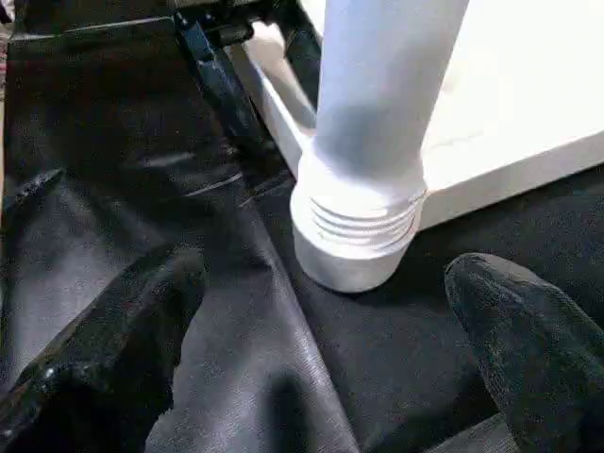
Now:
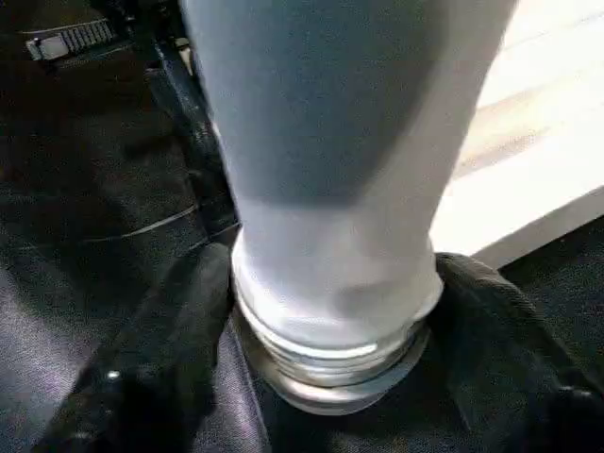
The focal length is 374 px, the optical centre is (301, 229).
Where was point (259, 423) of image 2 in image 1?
[299, 317]
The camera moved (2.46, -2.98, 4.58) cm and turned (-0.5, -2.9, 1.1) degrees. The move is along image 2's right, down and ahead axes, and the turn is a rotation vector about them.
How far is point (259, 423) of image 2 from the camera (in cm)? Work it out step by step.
Same point in image 1: (299, 317)
Lens distortion: small
With the camera's turn undone = (299, 317) rotated by (0.5, 2.9, -1.1) degrees = (320, 313)
Disparity in y = 313 - 423 = -110 px
Pixels from centre = 313 - 229 = 84 px
Depth = (focal length * move down - pixels from centre * move ahead) / disparity = (374 * (-2.98) - 84 * 4.58) / (-110) = (-1114.52 - 384.72) / (-110) = -1499.24 / (-110) = 13.6 cm
